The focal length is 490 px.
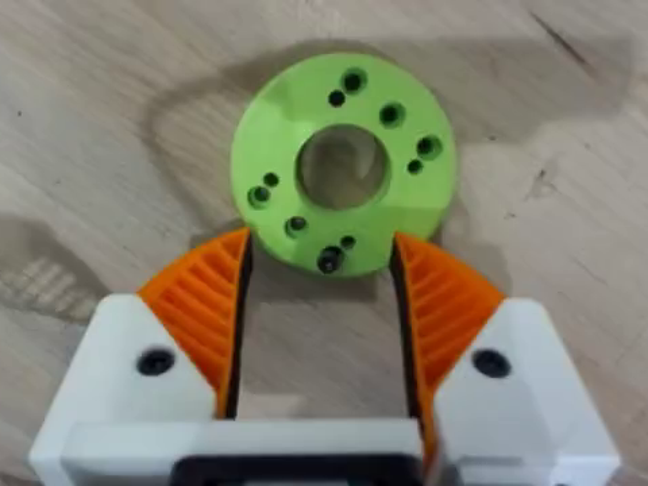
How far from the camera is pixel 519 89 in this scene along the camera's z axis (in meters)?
0.20

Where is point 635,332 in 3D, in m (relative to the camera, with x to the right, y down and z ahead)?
(0.143, 0.041, 0.233)

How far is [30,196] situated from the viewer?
0.706ft

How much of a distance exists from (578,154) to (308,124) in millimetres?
116

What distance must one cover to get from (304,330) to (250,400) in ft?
0.15

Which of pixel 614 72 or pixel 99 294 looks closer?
pixel 614 72

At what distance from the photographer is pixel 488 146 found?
0.21 metres

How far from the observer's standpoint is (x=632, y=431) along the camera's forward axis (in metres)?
0.25

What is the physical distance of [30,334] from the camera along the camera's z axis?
0.23 m

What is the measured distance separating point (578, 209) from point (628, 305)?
0.173ft

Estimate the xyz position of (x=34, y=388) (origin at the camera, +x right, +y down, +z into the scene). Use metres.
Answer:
(-0.142, 0.071, 0.239)

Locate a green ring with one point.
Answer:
(343, 164)

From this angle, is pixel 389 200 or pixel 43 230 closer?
pixel 389 200

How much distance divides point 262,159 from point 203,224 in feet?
0.15

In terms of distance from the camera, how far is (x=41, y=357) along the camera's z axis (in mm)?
234

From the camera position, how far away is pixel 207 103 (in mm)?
205

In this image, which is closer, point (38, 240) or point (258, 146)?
point (258, 146)

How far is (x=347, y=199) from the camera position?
0.21 metres
